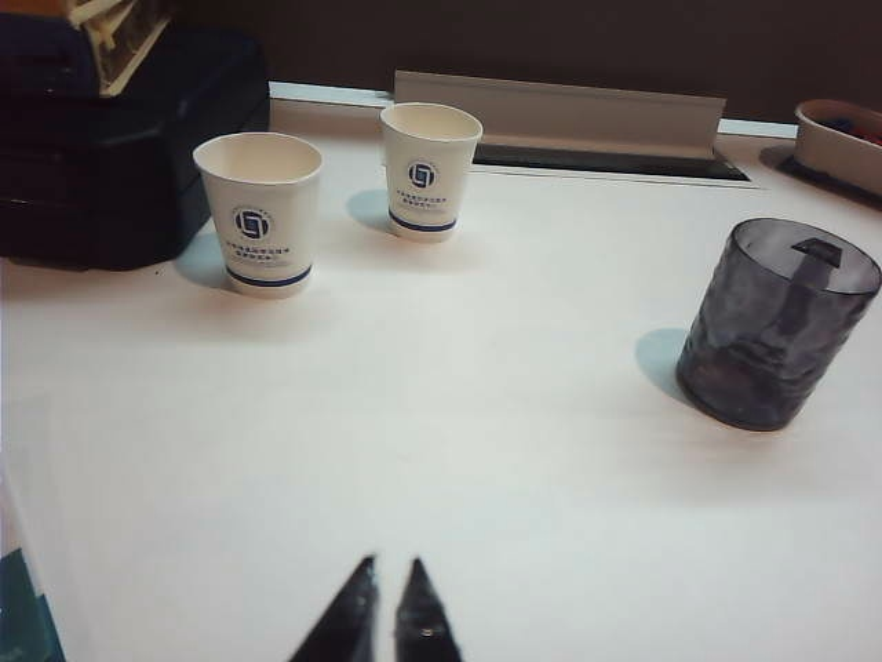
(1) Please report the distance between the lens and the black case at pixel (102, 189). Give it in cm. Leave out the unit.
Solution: 37.7
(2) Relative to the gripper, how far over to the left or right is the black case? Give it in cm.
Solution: left by 20.4
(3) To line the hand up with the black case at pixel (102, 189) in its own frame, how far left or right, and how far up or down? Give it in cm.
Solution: left by 20.4, down by 2.8
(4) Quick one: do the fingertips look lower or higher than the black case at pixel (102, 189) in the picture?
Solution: lower
